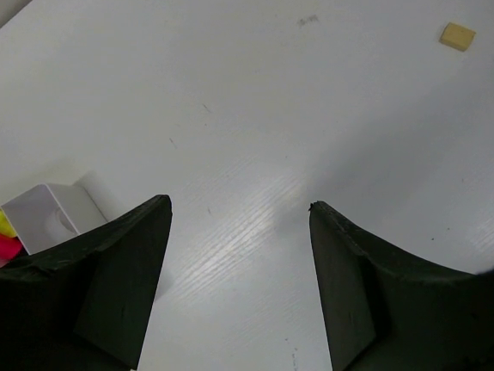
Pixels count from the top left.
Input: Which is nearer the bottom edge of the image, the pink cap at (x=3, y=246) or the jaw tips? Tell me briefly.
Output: The pink cap at (x=3, y=246) is nearer the bottom of the image than the jaw tips.
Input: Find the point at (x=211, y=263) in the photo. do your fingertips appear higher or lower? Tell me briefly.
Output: The fingertips are higher in the photo.
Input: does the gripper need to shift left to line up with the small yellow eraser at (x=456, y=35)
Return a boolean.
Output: false
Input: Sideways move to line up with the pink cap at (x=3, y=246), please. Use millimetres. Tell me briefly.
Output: Roughly 282 millimeters left for the pink cap at (x=3, y=246).
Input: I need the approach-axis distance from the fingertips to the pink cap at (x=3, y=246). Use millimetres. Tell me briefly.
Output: About 90 millimeters, forward only.
